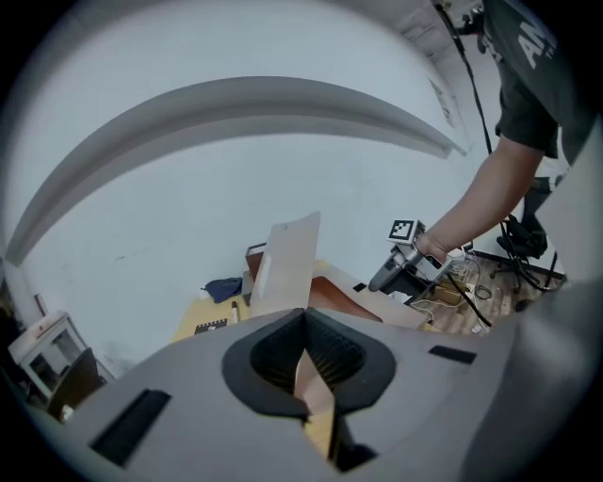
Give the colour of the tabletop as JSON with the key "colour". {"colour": "yellow"}
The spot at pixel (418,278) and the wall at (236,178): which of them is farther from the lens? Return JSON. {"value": "wall at (236,178)"}
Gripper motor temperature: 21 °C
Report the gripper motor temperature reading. 21 °C
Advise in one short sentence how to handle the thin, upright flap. Grip the flap gently by its edge so it doesn't bend or crease.
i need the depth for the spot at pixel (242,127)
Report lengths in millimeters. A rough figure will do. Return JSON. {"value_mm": 461}
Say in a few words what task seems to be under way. Opening or folding a cardboard box
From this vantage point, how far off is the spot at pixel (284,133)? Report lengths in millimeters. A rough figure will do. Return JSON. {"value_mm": 518}
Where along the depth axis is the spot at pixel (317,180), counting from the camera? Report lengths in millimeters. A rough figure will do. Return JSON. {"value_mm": 603}
